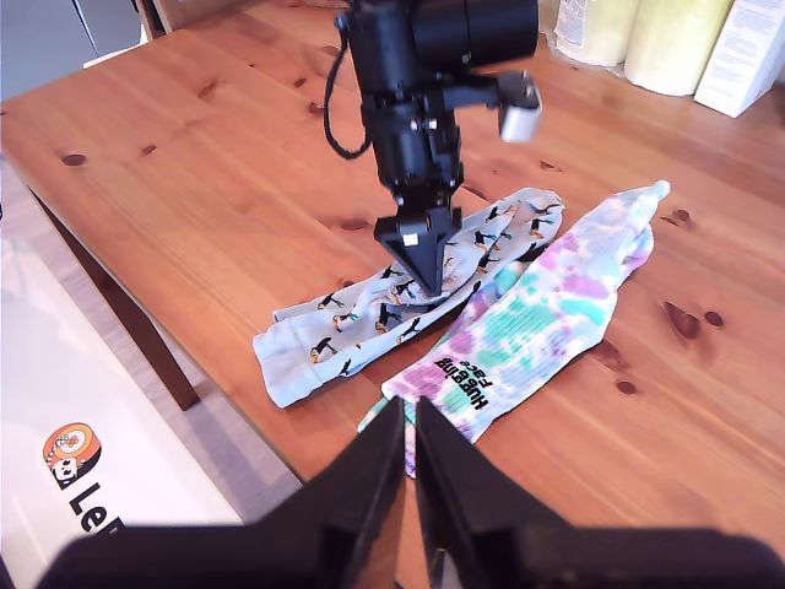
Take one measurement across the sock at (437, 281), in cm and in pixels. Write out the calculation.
Physical size ~ 29.6 cm
Edge pixels: (262, 369), (559, 221)
Apparent size = sqrt((559 - 262)**2 + (369 - 221)**2) = 332 px
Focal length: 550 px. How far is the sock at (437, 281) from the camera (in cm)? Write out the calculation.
Distance from the camera = focal length * physical size / apparent size = 550 * 29.6 / 332 = 49.0 cm
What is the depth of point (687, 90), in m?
0.680
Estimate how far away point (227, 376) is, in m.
0.447
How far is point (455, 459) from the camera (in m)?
0.098
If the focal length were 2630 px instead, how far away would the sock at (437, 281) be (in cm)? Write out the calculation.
Distance from the camera = focal length * physical size / apparent size = 2630 * 29.6 / 332 = 234.5 cm
